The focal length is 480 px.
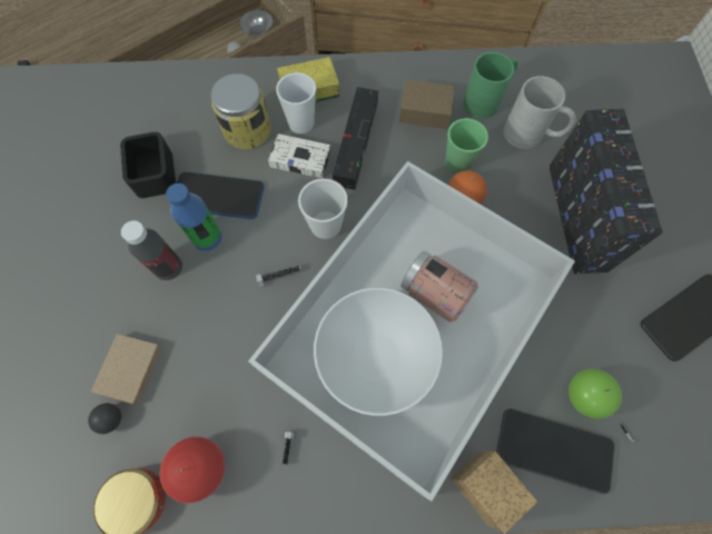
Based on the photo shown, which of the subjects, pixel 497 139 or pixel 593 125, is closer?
pixel 593 125

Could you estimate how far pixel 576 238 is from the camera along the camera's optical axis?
0.781 metres

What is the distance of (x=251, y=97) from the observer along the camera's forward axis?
0.799m

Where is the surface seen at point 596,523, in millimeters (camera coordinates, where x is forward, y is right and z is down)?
(666, 331, 352)

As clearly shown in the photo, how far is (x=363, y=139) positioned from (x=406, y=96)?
12.1 centimetres

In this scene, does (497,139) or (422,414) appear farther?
(497,139)

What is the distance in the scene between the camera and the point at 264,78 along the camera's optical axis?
3.098 ft

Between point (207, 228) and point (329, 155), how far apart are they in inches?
10.40

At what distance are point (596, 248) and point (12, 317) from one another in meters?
0.910

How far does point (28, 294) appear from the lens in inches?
30.80

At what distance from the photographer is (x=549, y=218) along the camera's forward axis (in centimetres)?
83.5

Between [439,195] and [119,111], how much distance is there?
2.036 ft

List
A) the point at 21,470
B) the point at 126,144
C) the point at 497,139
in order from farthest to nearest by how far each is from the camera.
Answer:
the point at 497,139, the point at 126,144, the point at 21,470

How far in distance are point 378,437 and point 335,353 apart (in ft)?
0.448

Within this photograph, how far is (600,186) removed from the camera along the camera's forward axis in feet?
2.306

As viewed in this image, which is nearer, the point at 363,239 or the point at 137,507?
the point at 137,507

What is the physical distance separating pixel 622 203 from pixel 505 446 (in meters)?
0.380

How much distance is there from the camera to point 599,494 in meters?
0.679

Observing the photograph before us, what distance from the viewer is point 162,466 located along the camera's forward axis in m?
0.630

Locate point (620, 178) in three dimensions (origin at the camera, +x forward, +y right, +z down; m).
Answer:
(0.687, 0.375, -0.125)

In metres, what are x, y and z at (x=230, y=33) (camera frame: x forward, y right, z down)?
(1.407, -0.363, -0.677)

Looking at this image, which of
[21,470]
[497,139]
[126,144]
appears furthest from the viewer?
[497,139]

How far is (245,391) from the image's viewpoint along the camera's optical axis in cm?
72.8
